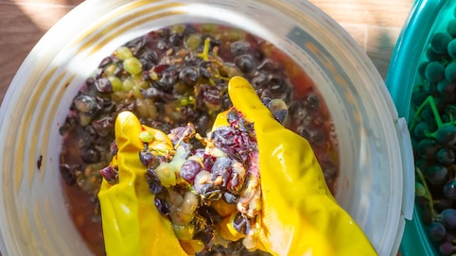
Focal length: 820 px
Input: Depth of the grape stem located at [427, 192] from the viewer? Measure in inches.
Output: 28.8 inches
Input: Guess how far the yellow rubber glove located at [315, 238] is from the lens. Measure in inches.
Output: 25.4 inches
